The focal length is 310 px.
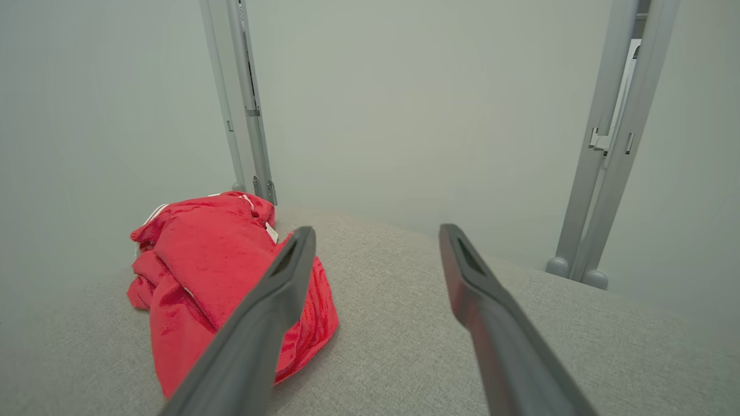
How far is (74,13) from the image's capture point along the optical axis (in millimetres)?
694

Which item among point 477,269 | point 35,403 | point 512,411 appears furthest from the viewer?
point 35,403

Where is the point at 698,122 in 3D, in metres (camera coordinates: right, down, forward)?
(0.491, -0.128, 0.450)

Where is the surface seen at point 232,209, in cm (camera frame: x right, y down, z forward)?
(-19.3, 0.2, 43.5)

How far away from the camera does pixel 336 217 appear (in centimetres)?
55.9

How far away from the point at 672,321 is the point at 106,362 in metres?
0.563

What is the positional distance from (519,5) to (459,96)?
0.186 metres

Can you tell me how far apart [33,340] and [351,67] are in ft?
2.570

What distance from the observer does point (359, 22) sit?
0.758 metres

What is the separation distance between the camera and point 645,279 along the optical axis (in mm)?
555

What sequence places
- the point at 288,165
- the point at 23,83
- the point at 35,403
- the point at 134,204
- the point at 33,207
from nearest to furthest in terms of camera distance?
the point at 35,403, the point at 23,83, the point at 33,207, the point at 134,204, the point at 288,165

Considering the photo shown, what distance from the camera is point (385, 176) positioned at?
0.858 meters

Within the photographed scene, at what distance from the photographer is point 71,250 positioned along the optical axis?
2.623 feet

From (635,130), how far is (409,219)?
1.657 ft

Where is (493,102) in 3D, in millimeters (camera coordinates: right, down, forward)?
(249, -212, 630)

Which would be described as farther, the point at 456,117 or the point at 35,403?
the point at 456,117

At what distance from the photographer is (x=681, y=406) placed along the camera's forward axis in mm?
215

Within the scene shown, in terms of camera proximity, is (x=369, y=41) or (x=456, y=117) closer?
(x=456, y=117)

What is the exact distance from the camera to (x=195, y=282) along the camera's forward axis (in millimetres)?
313

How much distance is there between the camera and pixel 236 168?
1127mm

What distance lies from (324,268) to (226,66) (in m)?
0.922

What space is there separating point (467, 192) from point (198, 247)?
57.1 cm
